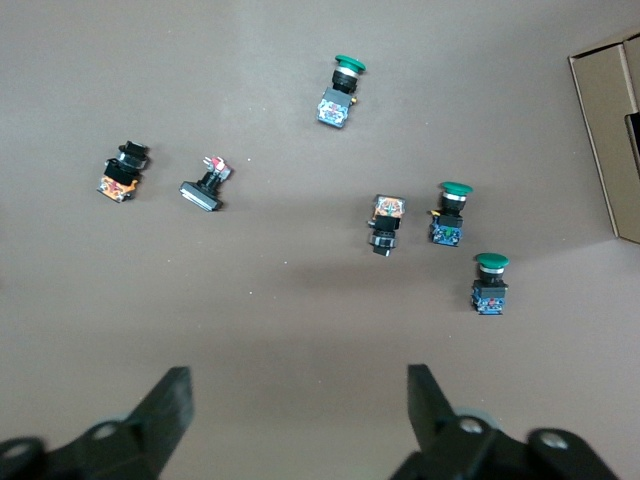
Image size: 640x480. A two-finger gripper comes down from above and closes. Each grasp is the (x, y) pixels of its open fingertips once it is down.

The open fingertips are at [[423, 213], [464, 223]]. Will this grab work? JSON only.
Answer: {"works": true}

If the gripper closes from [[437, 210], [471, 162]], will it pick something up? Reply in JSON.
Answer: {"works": false, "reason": "finger_hits_object"}

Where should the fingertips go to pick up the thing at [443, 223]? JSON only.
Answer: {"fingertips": [[422, 208], [466, 215]]}

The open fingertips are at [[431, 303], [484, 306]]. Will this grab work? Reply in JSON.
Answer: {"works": false, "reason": "finger_hits_object"}

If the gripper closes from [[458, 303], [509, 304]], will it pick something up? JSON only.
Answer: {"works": true}

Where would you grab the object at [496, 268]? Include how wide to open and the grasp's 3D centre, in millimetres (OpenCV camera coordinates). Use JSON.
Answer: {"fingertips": [[466, 281], [509, 282]], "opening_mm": 57, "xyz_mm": [225, 55, 524]}

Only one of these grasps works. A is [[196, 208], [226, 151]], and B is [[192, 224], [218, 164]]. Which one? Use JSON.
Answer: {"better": "A", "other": "slips"}

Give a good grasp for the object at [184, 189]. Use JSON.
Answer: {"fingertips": [[173, 174], [238, 193]]}

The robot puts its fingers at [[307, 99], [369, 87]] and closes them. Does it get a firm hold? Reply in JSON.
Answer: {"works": true}

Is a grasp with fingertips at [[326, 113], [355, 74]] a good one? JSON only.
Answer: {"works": false, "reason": "too_narrow"}

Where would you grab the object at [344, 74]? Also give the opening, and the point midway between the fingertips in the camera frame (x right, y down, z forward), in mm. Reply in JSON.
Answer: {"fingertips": [[319, 85], [362, 102]], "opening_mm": 57, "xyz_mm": [23, -181, 473]}

